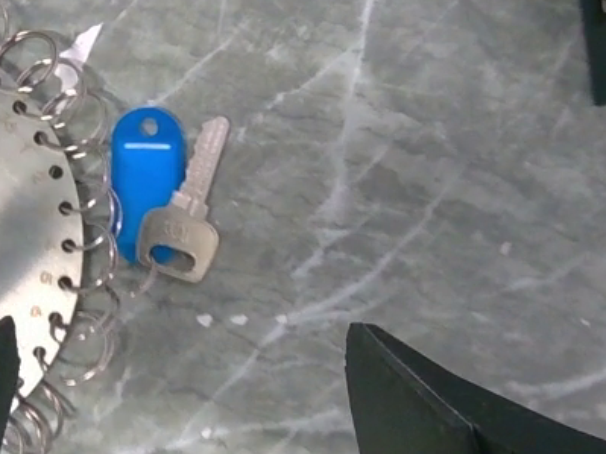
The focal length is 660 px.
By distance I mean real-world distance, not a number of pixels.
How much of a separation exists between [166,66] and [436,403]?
5.85 inches

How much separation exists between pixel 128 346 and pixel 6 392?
70 mm

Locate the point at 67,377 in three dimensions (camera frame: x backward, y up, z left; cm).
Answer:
(-19.7, -4.7, 7.4)

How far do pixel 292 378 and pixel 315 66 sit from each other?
0.325ft

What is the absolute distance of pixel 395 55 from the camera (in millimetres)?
218

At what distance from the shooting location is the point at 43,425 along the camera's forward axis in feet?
0.638

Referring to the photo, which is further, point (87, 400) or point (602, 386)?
point (602, 386)

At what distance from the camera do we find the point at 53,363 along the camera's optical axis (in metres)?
0.196

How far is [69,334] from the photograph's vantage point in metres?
0.197

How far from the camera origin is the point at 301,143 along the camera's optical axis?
0.212m

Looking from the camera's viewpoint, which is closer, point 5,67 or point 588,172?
point 5,67

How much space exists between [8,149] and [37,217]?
2.3cm

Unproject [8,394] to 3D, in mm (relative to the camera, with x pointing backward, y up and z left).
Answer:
(-132, -36, 63)

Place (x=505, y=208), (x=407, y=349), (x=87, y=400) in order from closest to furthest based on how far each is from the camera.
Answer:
(x=407, y=349) < (x=87, y=400) < (x=505, y=208)

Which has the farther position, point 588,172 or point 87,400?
point 588,172

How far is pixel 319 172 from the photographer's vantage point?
0.212 meters

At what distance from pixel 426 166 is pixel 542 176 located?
0.038 meters

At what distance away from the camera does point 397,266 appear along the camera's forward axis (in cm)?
21.4

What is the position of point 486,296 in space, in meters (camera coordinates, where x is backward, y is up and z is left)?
(-0.218, -0.022, -0.057)

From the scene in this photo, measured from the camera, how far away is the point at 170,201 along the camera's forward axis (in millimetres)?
201

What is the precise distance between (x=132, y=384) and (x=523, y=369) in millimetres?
124

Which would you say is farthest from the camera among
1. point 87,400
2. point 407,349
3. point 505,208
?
point 505,208

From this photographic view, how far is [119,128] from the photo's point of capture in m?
0.198
